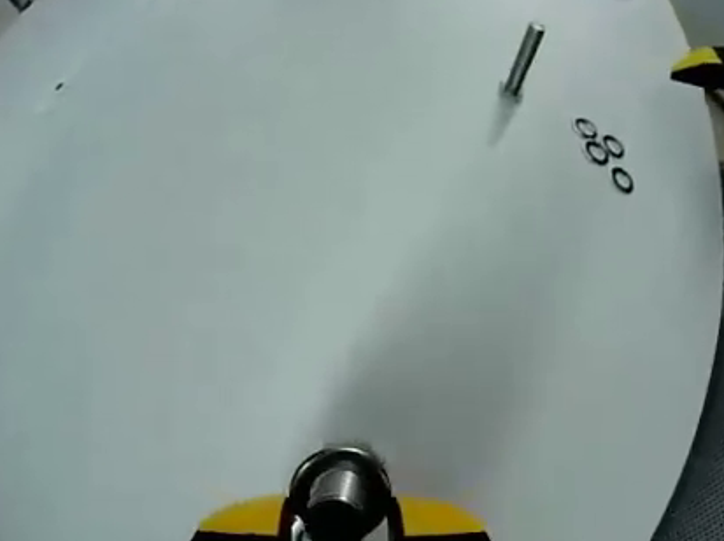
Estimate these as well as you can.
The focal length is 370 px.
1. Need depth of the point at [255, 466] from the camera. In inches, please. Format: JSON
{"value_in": 6.1}
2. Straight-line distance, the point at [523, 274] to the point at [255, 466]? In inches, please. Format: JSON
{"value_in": 6.5}
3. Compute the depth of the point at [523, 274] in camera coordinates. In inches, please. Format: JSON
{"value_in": 7.1}
